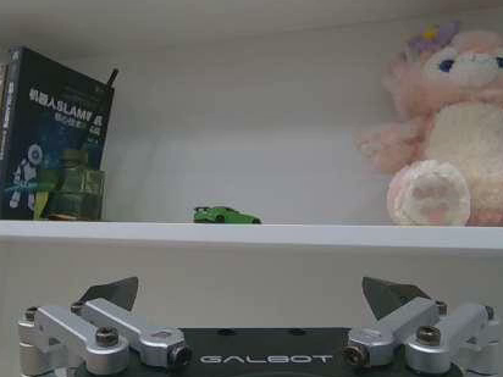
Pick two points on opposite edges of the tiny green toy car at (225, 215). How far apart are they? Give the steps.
Actual size: about 6.8 cm
Edges: (194, 214), (254, 216)
Size in pixels = sqrt((254 - 194)^2 + (216 - 214)^2) = 60 px
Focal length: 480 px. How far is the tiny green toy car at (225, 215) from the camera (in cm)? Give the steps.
Distance = focal length * actual size / size in pixels = 480 * 6.8 / 60 = 54.4 cm
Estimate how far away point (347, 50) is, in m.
0.701
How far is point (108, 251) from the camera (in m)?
0.781
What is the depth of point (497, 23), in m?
0.638
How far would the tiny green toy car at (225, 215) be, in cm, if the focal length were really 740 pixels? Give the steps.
Distance = focal length * actual size / size in pixels = 740 * 6.8 / 60 = 83.9 cm
